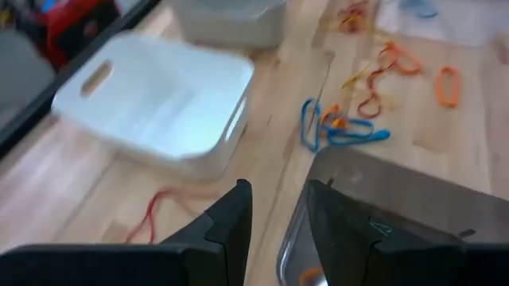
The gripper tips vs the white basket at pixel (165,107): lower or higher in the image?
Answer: In the image, the gripper tips appear lower than the white basket at pixel (165,107).
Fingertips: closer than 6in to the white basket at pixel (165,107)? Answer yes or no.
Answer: No.
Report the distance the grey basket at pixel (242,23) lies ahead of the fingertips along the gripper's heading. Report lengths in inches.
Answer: Roughly 13.4in.
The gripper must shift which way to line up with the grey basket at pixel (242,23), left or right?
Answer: The grey basket at pixel (242,23)? left.
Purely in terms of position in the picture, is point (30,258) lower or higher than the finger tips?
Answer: In the picture, point (30,258) appears lower than the finger tips.
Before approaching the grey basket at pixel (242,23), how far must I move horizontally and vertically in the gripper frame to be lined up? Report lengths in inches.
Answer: The gripper should go 1.3in left and 3.8in up.
